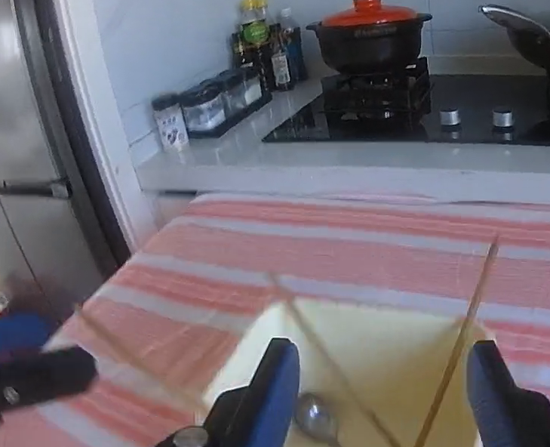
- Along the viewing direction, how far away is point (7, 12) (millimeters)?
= 782
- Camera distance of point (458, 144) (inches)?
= 26.0
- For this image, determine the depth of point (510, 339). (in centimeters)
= 38.3
